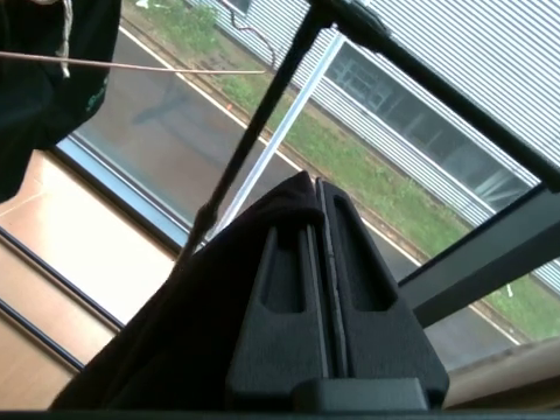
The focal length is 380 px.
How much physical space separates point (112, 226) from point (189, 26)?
0.80 meters

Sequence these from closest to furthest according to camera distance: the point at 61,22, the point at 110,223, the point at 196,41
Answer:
1. the point at 61,22
2. the point at 196,41
3. the point at 110,223

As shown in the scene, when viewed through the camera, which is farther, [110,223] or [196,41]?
[110,223]

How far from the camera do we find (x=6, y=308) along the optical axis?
1130 mm

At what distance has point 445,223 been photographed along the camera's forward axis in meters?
1.08

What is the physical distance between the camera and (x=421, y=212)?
1094mm

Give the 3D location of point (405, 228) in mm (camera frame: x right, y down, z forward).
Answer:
(389, 56, 1161)

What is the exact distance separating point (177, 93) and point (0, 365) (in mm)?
931

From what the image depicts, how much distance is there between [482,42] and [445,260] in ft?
1.66

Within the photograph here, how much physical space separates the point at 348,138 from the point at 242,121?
0.34m

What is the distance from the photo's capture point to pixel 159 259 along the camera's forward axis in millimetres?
1454

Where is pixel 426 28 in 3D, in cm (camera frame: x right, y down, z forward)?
(30.3, -37.4, 77.1)

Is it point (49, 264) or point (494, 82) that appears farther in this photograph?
point (49, 264)

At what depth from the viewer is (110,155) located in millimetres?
1542

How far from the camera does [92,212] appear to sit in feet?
4.75

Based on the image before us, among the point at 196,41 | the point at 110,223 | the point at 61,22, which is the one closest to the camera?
the point at 61,22

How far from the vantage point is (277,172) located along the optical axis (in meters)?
1.23

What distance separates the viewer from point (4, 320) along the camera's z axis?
110.6cm

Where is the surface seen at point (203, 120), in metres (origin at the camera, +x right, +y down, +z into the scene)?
(-0.246, -0.290, 1.237)

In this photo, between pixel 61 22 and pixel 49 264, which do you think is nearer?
pixel 61 22

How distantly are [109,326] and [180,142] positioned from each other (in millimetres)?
656

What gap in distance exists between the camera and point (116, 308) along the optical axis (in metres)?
1.27

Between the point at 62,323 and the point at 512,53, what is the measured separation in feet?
4.55
